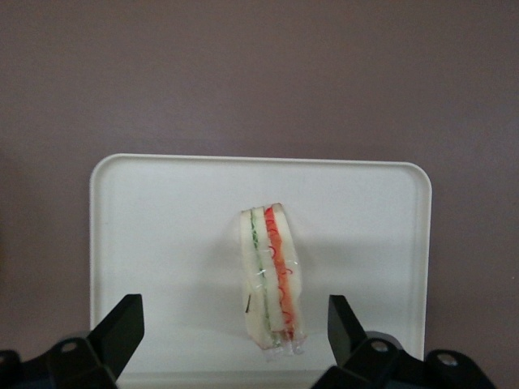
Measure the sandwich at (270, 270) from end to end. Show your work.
Real span ≈ 14.9 cm
Endpoints: (267, 205), (276, 353)
Span in the image = √((276 − 267)² + (353 − 205)²) = 148 px
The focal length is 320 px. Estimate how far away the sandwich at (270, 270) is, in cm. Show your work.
Depth = focal length × real span / span in the image = 320 × 14.9 / 148 = 32.2 cm
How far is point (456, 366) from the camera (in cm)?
9.2
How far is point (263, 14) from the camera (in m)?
0.350
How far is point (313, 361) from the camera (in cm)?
36.6
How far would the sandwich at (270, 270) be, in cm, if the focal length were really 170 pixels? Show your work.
Depth = focal length × real span / span in the image = 170 × 14.9 / 148 = 17.1 cm
